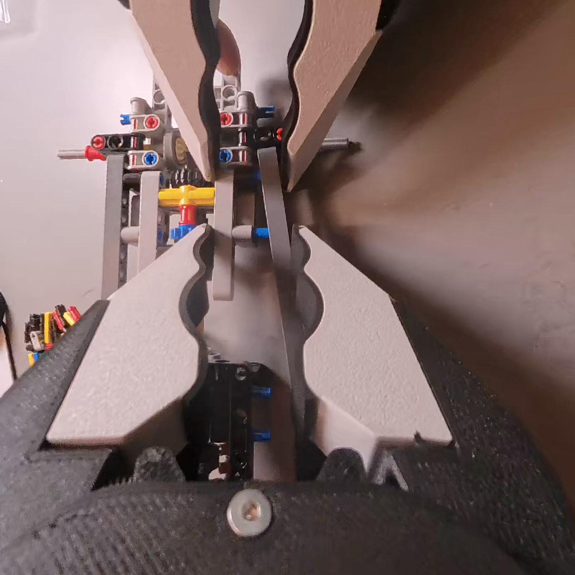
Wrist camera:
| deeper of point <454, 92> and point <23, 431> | point <454, 92> |
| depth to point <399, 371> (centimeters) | 8.0 |
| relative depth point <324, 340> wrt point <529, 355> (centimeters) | -5.9 |
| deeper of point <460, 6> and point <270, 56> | point <270, 56> |
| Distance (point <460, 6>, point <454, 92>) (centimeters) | 3.1 |
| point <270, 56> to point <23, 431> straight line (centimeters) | 17.6 |
